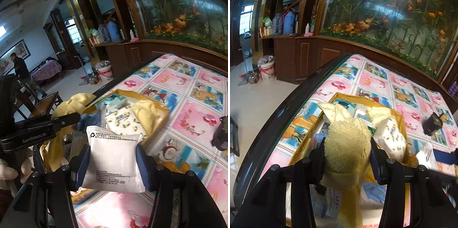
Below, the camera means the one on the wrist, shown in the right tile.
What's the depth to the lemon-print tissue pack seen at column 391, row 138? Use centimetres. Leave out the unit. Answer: 16.2
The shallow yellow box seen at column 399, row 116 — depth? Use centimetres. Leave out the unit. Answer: 25.4
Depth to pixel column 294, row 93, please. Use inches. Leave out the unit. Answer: 11.3
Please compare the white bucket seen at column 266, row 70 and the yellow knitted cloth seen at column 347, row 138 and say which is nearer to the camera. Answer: yellow knitted cloth
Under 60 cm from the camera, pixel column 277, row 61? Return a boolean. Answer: False
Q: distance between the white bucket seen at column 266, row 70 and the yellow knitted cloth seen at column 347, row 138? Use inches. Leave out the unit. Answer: 71.1
